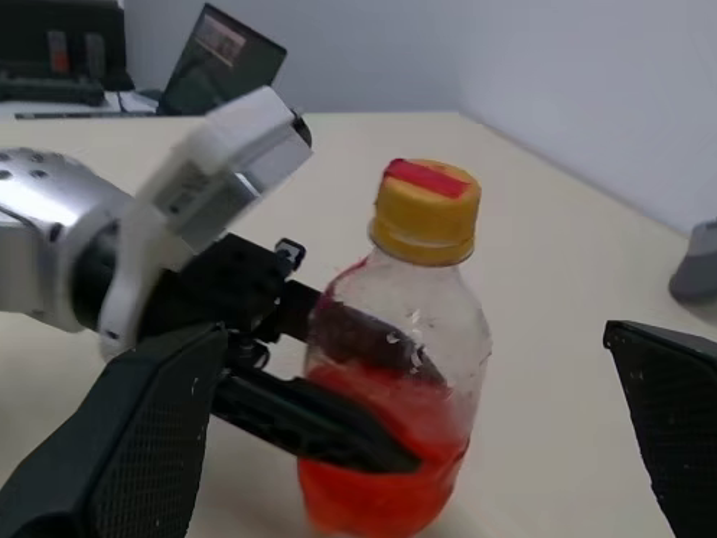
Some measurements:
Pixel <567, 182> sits 29 inches from the camera.
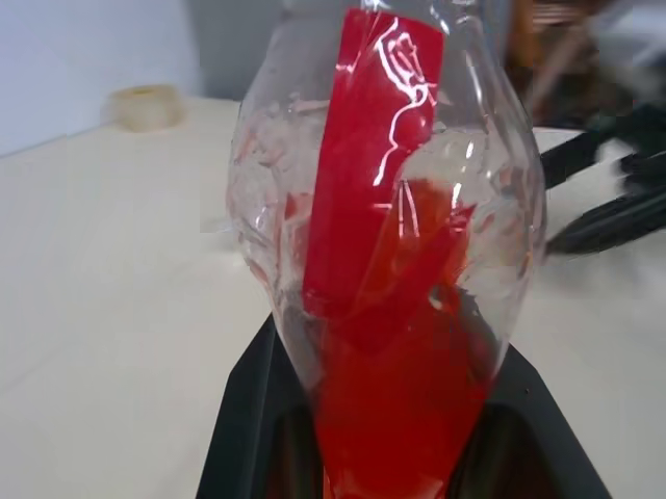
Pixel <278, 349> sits 3 inches from the camera.
